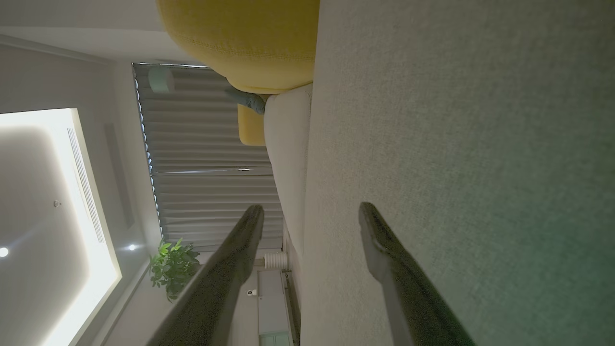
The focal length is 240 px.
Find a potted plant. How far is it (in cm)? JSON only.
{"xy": [172, 264], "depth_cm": 335.3}
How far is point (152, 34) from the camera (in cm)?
158.5
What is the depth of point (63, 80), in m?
2.339
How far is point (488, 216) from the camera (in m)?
0.099
